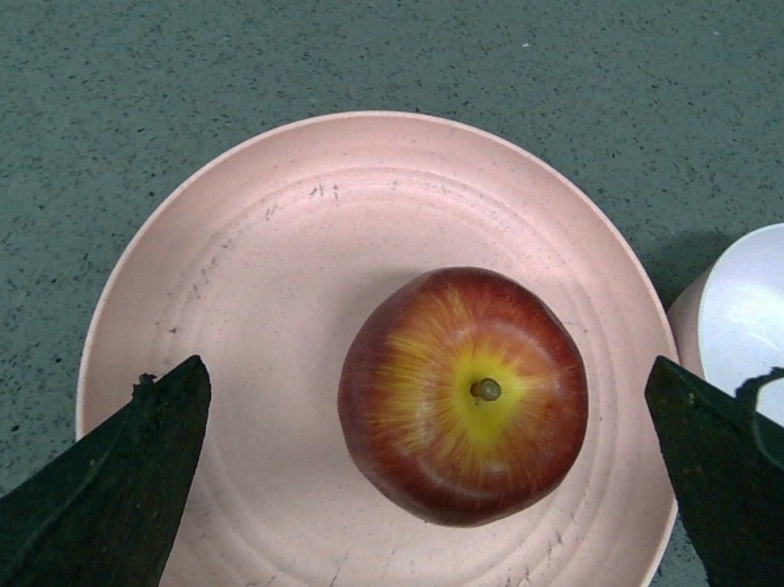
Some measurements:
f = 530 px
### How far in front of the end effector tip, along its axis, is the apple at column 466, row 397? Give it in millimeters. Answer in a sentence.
The axial distance from the jaws to the apple at column 466, row 397 is 30 mm.

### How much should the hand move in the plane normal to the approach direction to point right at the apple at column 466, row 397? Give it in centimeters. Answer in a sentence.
The in-plane displacement from the gripper axis to the apple at column 466, row 397 amounts to 1.6 cm right and 3.4 cm down.

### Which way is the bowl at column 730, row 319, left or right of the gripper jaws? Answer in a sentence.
To grasp the bowl at column 730, row 319, the jaws have to slide right.

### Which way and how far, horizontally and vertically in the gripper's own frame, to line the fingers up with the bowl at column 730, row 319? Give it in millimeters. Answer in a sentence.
The in-plane displacement from the gripper axis to the bowl at column 730, row 319 amounts to 159 mm right and 71 mm down.

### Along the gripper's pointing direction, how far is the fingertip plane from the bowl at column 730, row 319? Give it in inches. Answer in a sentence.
In the gripper's forward direction, the gap from the tips to the bowl at column 730, row 319 measures 4.9 in.

